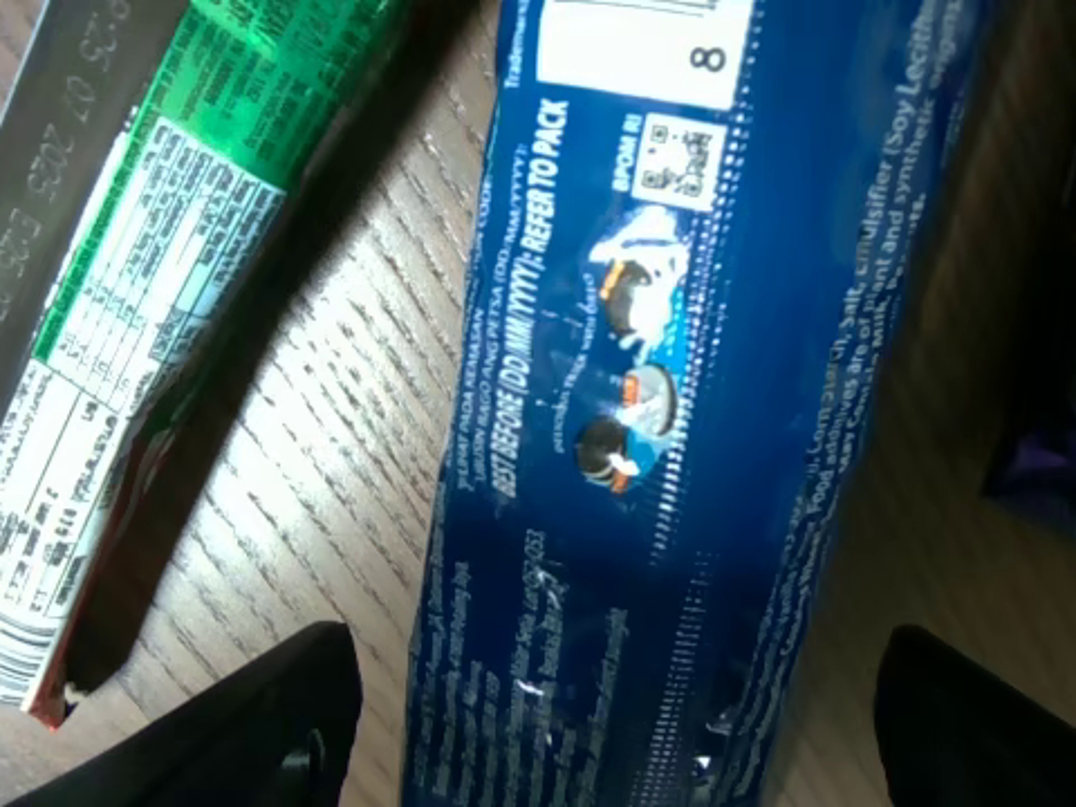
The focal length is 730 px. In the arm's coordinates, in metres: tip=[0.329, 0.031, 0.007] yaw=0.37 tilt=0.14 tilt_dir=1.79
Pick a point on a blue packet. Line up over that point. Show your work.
Blue packet: at (727, 131)
Where the gripper would land: (602, 663)
Offset right in the picture ≈ 0.010 m
Offset up in the picture ≈ 0.065 m
Picture right, in the arm's axes = (cos(yaw), sin(yaw)) = (cos(0.37), sin(0.37)) = (0.932, 0.362)
Picture up, in the arm's axes = (-sin(yaw), cos(yaw)) = (-0.362, 0.932)
Move = offset right × picture right + offset up × picture up = 0.010 × (0.932, 0.362) + 0.065 × (-0.362, 0.932) = (-0.014, 0.064) m
Target = tip + move = (0.329, 0.031) + (-0.014, 0.064) = (0.315, 0.095) m
Length of the move = √((-0.014)² + 0.064²) = 0.066 m
Lined up to begin with (within 0.02 m)? 0.066 ≥ 0.02, so no
